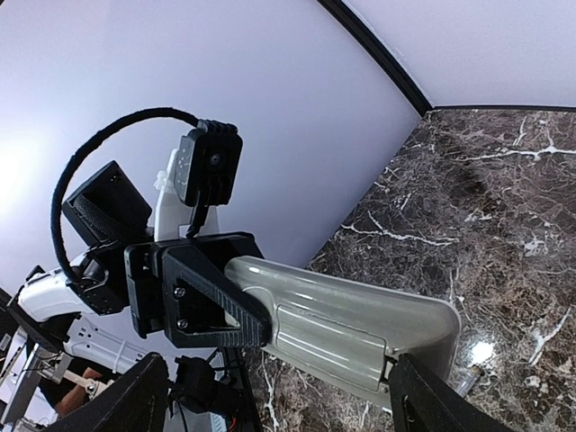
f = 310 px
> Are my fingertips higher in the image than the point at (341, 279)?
no
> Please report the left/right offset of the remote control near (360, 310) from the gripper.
right: 1.2 inches
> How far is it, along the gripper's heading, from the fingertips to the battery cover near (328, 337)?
~0.9 inches
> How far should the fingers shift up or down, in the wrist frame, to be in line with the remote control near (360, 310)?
up: 0.3 inches
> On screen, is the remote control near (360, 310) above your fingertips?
yes
